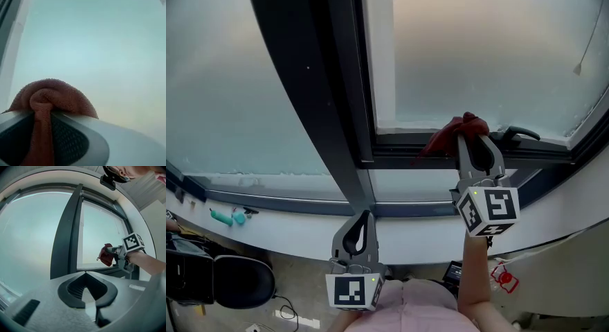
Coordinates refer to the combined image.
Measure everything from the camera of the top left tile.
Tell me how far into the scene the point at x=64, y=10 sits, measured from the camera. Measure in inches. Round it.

10 in

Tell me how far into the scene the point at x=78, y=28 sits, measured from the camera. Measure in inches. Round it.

10 in

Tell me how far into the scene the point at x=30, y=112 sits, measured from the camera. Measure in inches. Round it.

4 in

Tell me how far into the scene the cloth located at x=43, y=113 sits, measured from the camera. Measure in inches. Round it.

4 in

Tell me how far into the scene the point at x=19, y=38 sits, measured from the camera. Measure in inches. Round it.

10 in

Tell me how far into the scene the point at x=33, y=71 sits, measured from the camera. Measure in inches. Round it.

9 in

